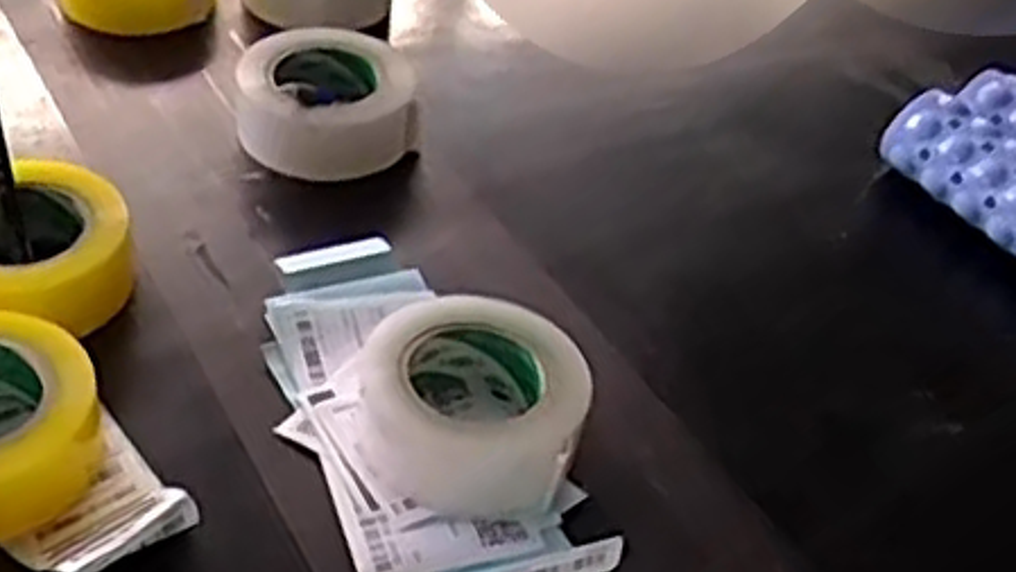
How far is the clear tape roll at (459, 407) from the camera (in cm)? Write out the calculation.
Edges: (357, 403), (592, 403)
Actual span ≈ 12.7 cm
Apparent span = 592 − 357 = 235 px
Focal length ≈ 1270 px
Distance = focal length × actual span / apparent span = 1270 × 12.7 / 235 = 68.6 cm
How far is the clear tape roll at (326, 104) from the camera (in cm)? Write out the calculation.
Edges: (235, 104), (414, 104)
Actual span ≈ 12.5 cm
Apparent span = 414 − 235 = 179 px
Distance = focal length × actual span / apparent span = 1270 × 12.5 / 179 = 88.7 cm
